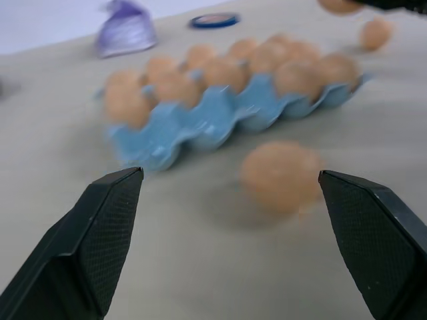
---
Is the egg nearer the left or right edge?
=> right
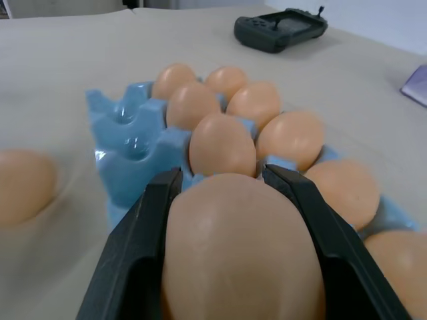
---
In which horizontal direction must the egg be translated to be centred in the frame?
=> left
